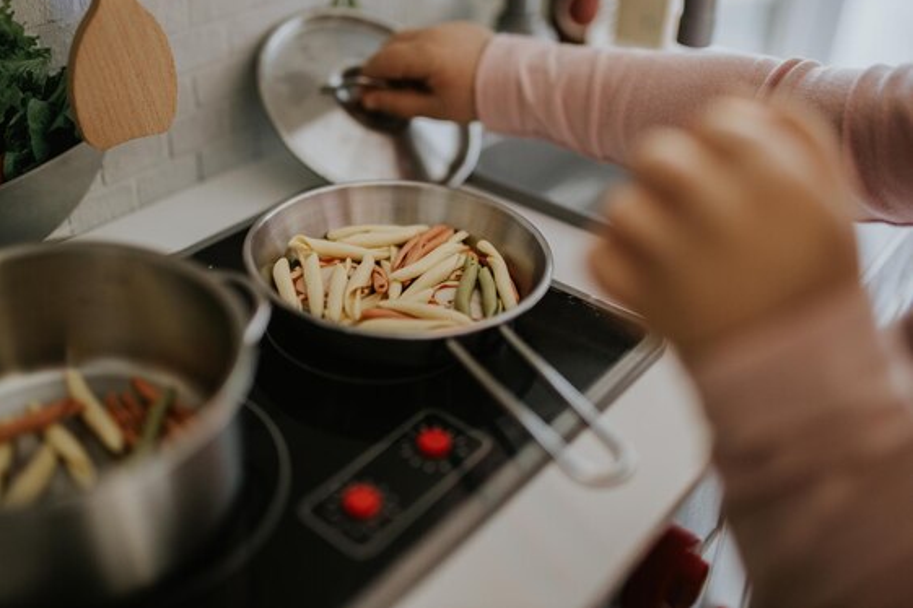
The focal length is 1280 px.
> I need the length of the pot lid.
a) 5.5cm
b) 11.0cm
b) 11.0cm
